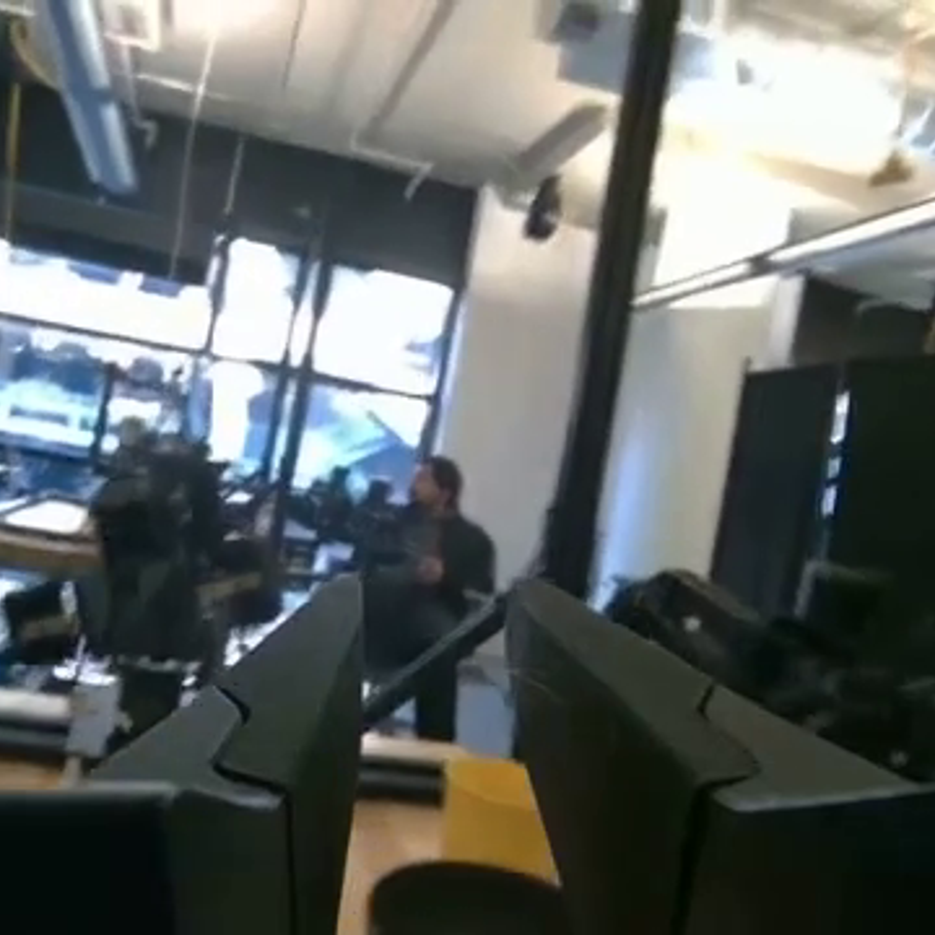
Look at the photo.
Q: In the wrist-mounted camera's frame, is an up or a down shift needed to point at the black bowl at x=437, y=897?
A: Looks like down.
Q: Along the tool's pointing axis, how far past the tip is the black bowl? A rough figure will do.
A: Looks like 28 centimetres.
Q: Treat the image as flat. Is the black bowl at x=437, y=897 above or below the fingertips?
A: The black bowl at x=437, y=897 appears below the fingertips in the image.
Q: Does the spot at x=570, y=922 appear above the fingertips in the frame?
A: No.
